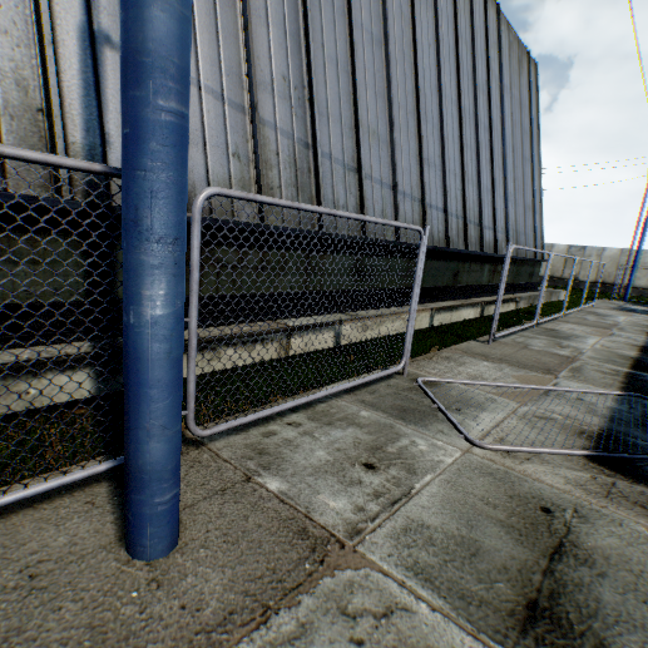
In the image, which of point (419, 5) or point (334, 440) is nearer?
point (334, 440)

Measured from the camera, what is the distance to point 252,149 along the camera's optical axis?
6504mm

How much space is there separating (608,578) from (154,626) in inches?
105

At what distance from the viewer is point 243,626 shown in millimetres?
1918

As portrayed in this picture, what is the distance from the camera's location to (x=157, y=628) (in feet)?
6.08

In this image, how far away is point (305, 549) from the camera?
245 centimetres

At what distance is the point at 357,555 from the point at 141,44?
2897mm

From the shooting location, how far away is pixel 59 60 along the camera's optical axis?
4.43 metres

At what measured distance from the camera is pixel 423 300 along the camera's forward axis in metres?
11.3

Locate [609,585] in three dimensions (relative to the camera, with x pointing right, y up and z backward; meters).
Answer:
(1.73, -1.59, -2.45)

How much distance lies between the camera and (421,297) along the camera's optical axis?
11365mm

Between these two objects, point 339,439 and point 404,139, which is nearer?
point 339,439

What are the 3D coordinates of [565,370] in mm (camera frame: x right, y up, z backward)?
(4410, -857, -7447)

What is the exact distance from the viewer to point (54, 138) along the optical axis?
14.2 feet

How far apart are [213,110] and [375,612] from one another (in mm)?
6351

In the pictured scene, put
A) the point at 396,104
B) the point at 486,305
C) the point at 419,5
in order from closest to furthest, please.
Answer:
the point at 396,104, the point at 419,5, the point at 486,305

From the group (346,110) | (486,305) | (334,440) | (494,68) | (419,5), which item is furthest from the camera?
(494,68)

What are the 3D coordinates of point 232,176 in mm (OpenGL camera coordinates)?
(-1420, 2271, -6188)

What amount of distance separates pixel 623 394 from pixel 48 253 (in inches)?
318

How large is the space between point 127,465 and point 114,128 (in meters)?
4.41

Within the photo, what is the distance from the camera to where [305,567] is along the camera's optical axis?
232 centimetres

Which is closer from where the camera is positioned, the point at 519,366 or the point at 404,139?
the point at 519,366

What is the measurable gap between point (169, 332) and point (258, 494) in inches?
61.1
